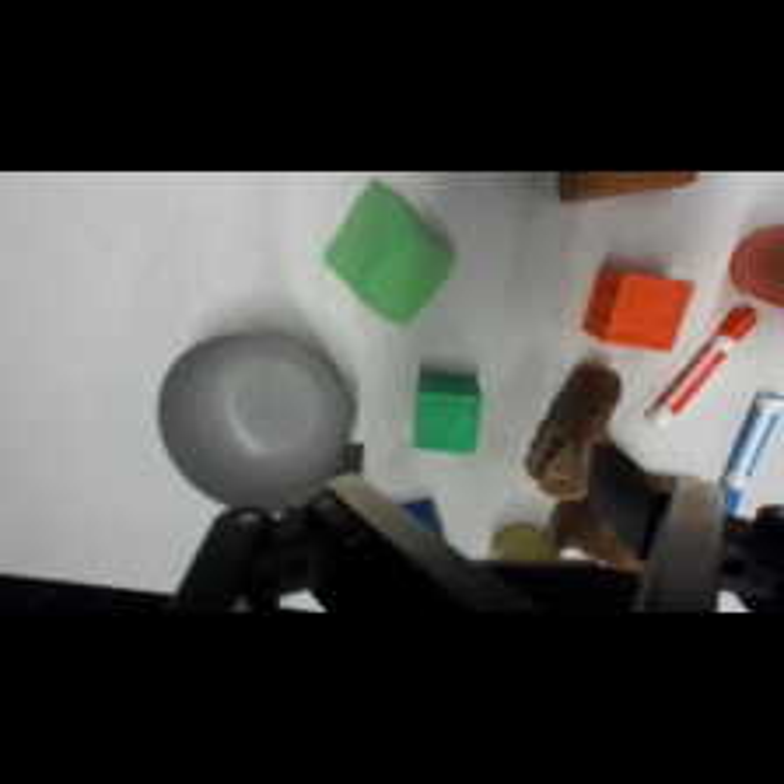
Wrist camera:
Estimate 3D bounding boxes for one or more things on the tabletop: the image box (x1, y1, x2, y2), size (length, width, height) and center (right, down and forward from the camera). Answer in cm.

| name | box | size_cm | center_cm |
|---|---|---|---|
| orange cube block | [584, 270, 693, 354] | [6.1, 5.6, 5.2] | [19.9, -7.1, 35.5] |
| green cube block | [326, 182, 455, 322] | [9.9, 7.9, 4.9] | [-0.1, -11.5, 36.2] |
| red marker | [648, 308, 760, 427] | [11.9, 2.3, 1.6] | [27.6, -2.2, 38.2] |
| green cube block | [413, 374, 483, 455] | [6.2, 5.8, 5.2] | [5.1, 1.7, 39.7] |
| brown stuffed toy | [525, 368, 623, 500] | [12.2, 4.7, 6.2] | [16.6, 3.5, 38.7] |
| gray bowl | [158, 336, 350, 511] | [17.2, 15.7, 5.7] | [-13.1, 3.2, 41.7] |

